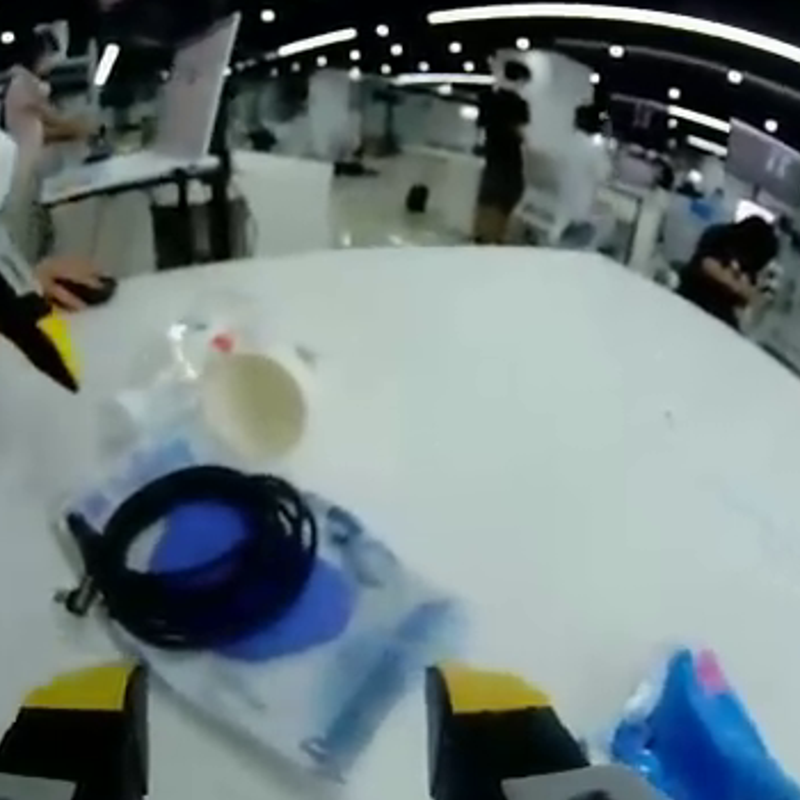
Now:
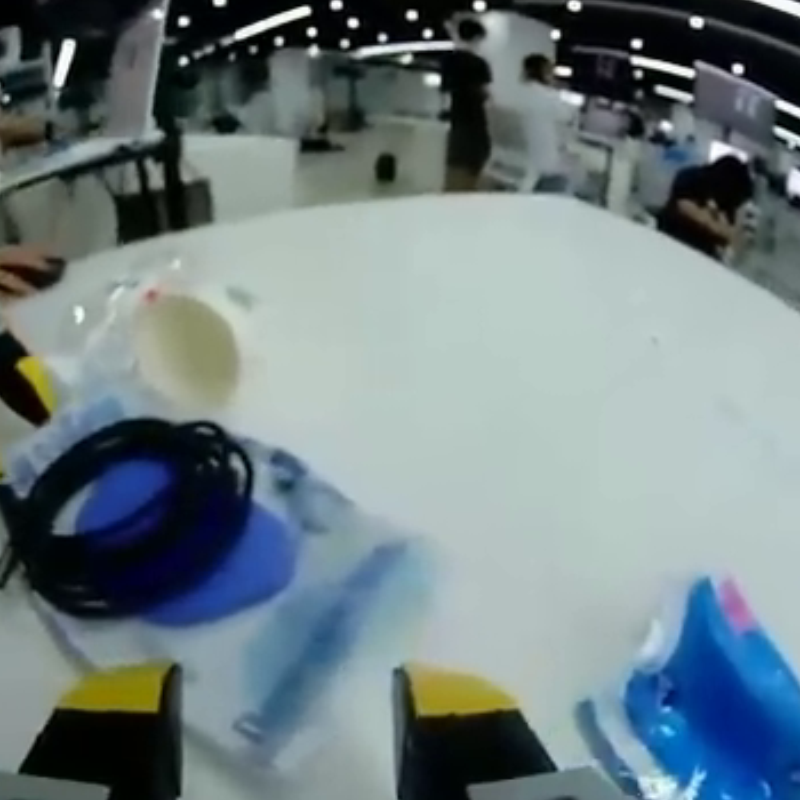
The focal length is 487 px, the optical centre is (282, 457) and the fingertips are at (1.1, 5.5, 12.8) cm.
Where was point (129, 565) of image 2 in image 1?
[203, 604]
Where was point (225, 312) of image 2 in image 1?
[294, 370]
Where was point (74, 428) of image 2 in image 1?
[146, 466]
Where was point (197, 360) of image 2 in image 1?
[263, 413]
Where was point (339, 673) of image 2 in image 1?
[391, 707]
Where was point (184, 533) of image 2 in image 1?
[253, 579]
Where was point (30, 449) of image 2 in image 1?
[104, 481]
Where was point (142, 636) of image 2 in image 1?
[218, 668]
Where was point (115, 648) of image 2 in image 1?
[194, 676]
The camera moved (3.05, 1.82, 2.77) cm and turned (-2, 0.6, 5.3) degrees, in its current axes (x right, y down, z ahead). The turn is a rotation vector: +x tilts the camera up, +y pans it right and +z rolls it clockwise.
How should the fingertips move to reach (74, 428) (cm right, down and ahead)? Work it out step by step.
Same point in image 1: (146, 466)
Lens distortion: too large to triangulate
Depth by eye ≈ 24.9 cm
Right of the camera ≈ -11.4 cm
Down from the camera ≈ -1.6 cm
Offset = (right, down, depth) − fingertips = (-11.4, -1.6, 24.9) − (1.1, 5.5, 12.8) = (-12.5, -7.1, 12.1) cm
Would closing now pinch that exact spot? no
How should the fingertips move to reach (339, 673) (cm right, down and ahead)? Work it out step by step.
Same point in image 1: (391, 707)
Lens distortion: too large to triangulate
Depth by eye ≈ 13.4 cm
Right of the camera ≈ 1.7 cm
Down from the camera ≈ 6.5 cm
Offset = (right, down, depth) − fingertips = (1.7, 6.5, 13.4) − (1.1, 5.5, 12.8) = (0.6, 1.0, 0.6) cm
Would closing now pinch that exact spot? maybe
